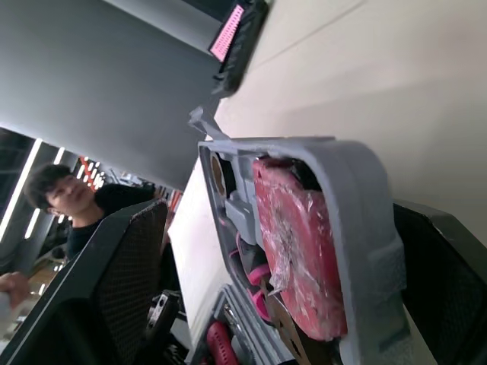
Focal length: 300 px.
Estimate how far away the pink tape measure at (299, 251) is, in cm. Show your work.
Actual span: about 4.8 cm
Endpoints: (283, 160), (315, 339)
Span in pixels = sqrt((315 - 283)^2 + (339 - 160)^2) = 182 px
Depth = focal length * actual span / span in pixels = 300 * 4.8 / 182 = 7.9 cm
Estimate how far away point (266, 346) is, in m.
0.19
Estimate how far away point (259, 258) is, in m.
0.16
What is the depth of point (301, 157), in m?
0.07
